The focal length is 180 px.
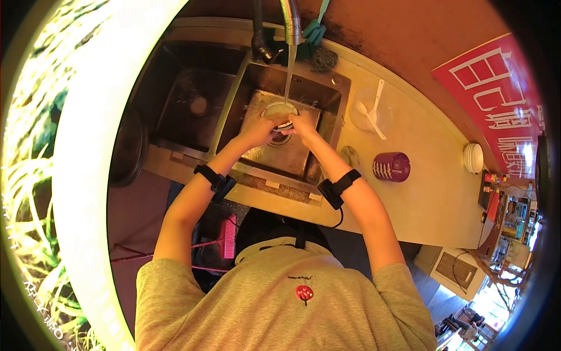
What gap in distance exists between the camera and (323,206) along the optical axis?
526 millimetres

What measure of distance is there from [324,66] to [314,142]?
0.295m

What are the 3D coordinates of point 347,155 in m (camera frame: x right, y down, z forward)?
(0.202, -0.057, 0.475)

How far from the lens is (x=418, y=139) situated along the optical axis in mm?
539

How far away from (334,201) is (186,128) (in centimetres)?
64.8

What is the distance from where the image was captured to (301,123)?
0.384 m

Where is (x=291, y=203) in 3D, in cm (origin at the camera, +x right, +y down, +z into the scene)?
(4.7, 8.0, 53.0)

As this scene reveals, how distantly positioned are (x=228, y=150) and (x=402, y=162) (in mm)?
498

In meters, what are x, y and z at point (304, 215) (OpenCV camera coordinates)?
(0.084, 0.117, 0.525)

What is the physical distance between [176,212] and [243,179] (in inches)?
10.15

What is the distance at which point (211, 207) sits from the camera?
142.3 cm

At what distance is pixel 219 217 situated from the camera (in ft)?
4.740

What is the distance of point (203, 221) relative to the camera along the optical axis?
144.0cm

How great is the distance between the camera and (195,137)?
66.6cm

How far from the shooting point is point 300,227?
47.6cm

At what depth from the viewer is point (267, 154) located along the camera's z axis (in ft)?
2.320
